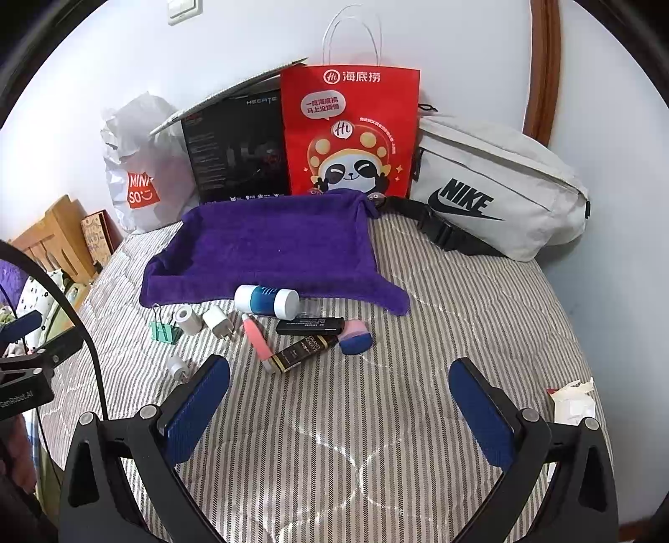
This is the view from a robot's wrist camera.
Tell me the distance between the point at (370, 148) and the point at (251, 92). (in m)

about 0.241 meters

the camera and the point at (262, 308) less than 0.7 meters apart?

yes

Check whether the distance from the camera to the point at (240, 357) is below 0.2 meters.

no

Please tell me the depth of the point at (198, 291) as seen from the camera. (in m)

about 0.319 meters

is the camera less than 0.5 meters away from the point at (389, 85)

yes

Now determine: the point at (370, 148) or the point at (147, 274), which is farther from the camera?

the point at (370, 148)

